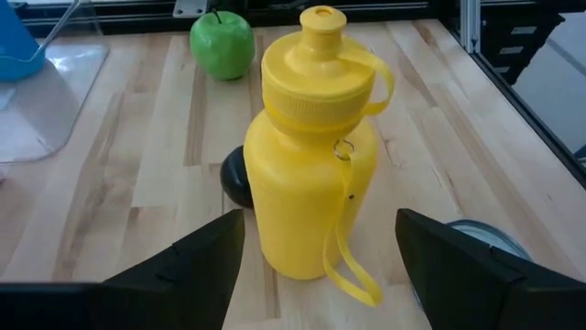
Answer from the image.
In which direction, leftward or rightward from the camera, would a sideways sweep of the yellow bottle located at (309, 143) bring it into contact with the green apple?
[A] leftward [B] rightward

A

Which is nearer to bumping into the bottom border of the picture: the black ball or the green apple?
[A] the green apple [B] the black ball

B

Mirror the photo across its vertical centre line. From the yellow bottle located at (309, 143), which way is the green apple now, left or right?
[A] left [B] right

B

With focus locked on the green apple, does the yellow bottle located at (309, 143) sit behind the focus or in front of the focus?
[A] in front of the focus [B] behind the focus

A

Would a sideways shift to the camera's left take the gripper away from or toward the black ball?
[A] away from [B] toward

B

